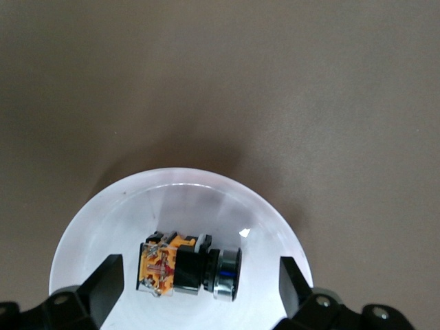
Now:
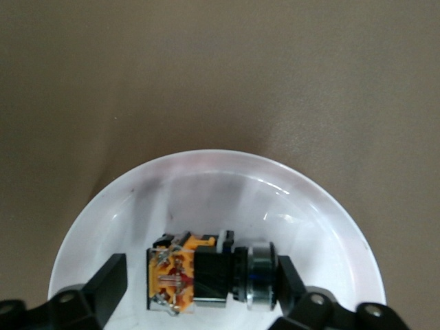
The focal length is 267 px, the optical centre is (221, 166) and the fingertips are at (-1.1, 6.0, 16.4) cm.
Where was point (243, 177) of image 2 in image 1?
[222, 193]
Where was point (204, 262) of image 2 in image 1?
[184, 258]
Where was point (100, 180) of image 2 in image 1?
[99, 182]
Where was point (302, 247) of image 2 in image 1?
[262, 254]
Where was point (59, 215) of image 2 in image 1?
[63, 207]
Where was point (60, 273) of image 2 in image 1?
[62, 257]
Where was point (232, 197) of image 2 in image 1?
[212, 208]
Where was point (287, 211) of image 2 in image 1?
[254, 225]
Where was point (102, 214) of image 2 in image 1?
[99, 210]
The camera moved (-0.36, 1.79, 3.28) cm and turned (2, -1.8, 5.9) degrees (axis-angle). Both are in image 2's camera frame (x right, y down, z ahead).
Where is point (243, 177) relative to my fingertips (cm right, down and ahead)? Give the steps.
Match in image 1: (222, 193)
Lens distortion: small
Corrected for the turn = (222, 193) rotated by (-2, 1.8, -5.9) degrees = (234, 202)
Shift in y = 202 - 177 = 25 px
Pixels from centre = 202 - 166 = 36 px
Depth = (focal length * move down - pixels from centre * move ahead) / shift = (267 * 1.79 - 36 * 3.28) / 25 = (477.93 - 118.08) / 25 = 359.85 / 25 = 14.4 cm
Right of the camera = (x - centre x) * depth / focal length = (243 - 221) * 14.4 / 267 = 1.2 cm
Down from the camera = (y - centre y) * depth / focal length = (177 - 166) * 14.4 / 267 = 0.6 cm
Offset = (right, down, depth) - fingertips = (1.2, 0.6, 14.4) - (-1.1, 6.0, 16.4) = (2.3, -5.4, -2.0) cm
Would the fingertips close on that exact spot? no
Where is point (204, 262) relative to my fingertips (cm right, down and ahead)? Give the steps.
Match in image 1: (184, 258)
Lens distortion: small
Corrected for the turn = (184, 258) rotated by (-2, 1.8, -5.9) degrees = (202, 271)
Shift in y = 271 - 262 = 9 px, too small to triangulate
Depth: about 13.3 cm
Right of the camera = (x - centre x) * depth / focal length = (204 - 221) * 13.3 / 267 = -0.8 cm
Down from the camera = (y - centre y) * depth / focal length = (262 - 166) * 13.3 / 267 = 4.8 cm
Offset = (right, down, depth) - fingertips = (-0.8, 4.8, 13.3) - (-1.1, 6.0, 16.4) = (0.3, -1.2, -3.1) cm
Would the fingertips close on that exact spot? maybe
